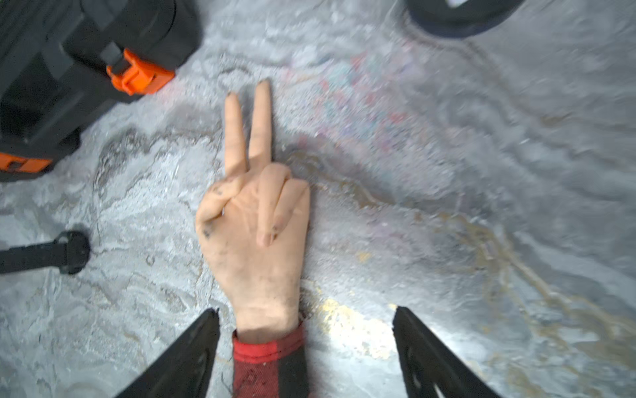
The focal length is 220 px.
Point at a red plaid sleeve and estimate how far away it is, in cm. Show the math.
Pixel: (270, 365)
Endpoints: (234, 367), (305, 360)
Span in the image = √((305 − 234)² + (367 − 360)²) = 71 px
Physical span ≈ 5.0 cm
Distance = focal length × physical span ÷ span in the image = 220 × 5.0 ÷ 71 = 15.5 cm
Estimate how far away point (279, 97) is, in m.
0.203
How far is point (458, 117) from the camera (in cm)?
15.3
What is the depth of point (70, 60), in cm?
19.5
